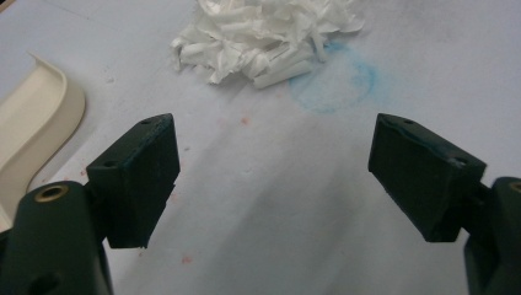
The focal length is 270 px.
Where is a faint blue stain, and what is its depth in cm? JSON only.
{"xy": [342, 82], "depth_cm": 14.3}
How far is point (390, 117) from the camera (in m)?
0.091
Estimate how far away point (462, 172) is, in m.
0.065
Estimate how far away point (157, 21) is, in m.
0.216
